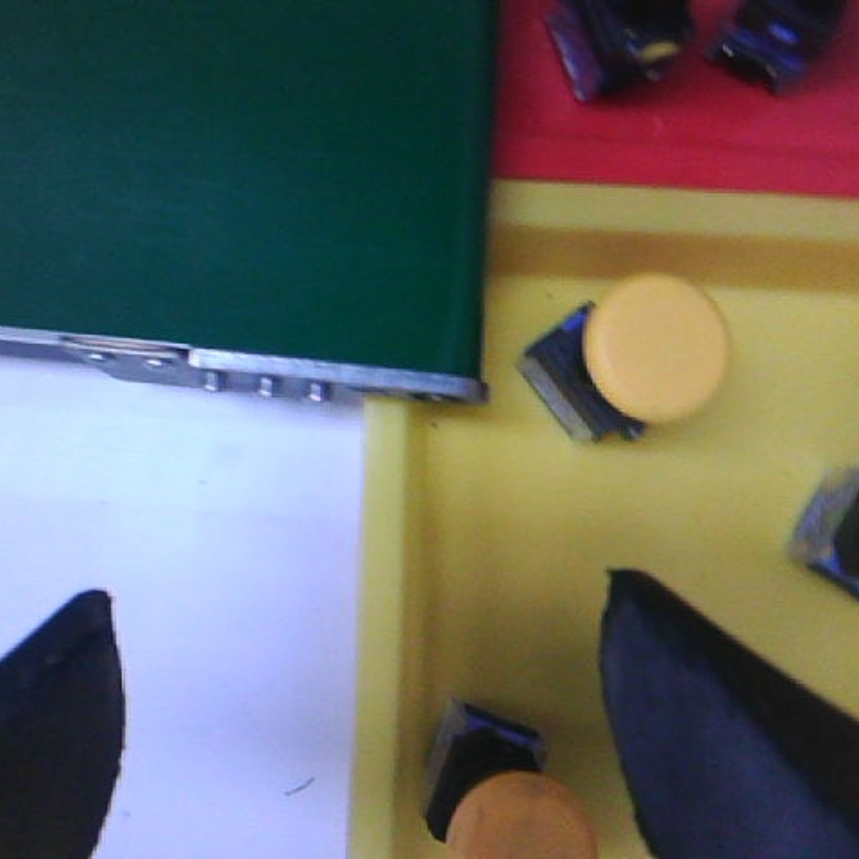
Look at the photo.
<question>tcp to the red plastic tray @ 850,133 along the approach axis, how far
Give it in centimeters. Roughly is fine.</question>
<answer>23 cm</answer>
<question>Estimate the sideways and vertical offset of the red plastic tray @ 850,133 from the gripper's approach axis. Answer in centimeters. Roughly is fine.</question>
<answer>right 17 cm and up 5 cm</answer>
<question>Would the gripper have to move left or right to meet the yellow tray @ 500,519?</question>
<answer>right</answer>
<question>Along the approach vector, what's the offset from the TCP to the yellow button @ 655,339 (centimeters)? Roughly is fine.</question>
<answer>12 cm</answer>
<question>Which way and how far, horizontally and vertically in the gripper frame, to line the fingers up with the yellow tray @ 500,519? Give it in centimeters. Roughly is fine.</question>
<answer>right 5 cm and down 7 cm</answer>
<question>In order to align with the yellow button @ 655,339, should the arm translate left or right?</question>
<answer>right</answer>
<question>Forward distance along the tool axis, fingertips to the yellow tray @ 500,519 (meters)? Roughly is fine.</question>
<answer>0.17 m</answer>
